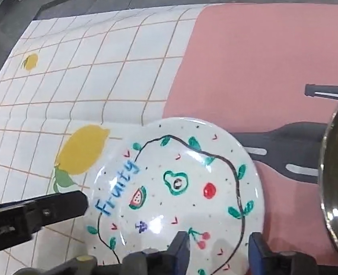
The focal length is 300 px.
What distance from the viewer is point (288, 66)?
0.21 metres

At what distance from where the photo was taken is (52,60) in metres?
0.38

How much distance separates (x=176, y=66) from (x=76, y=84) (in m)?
0.13

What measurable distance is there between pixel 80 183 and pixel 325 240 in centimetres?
20.9

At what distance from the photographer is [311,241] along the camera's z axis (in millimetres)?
160

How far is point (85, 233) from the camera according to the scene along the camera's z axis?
24.4cm

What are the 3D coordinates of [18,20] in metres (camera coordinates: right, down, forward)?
(-0.984, -0.753, 1.659)

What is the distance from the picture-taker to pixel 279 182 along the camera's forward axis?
184 millimetres

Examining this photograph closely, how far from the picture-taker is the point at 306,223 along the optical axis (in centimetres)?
16.6

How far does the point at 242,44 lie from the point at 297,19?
54mm

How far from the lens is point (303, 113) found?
19.4 cm

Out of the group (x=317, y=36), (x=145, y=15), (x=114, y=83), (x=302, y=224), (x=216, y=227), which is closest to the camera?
(x=302, y=224)

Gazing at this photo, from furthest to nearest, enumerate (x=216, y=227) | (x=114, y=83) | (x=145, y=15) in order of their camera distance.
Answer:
(x=145, y=15)
(x=114, y=83)
(x=216, y=227)

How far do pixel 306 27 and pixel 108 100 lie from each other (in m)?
0.19

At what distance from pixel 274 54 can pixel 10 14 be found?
2.21 metres

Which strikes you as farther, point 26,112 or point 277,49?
point 26,112

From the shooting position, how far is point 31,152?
12.80 inches

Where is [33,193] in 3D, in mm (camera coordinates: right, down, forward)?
(-148, 56, 298)

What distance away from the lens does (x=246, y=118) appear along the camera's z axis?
213 mm

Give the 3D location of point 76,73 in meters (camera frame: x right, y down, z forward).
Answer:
(-0.110, -0.075, 0.337)

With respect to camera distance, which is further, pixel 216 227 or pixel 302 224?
pixel 216 227

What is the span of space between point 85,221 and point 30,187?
0.10m
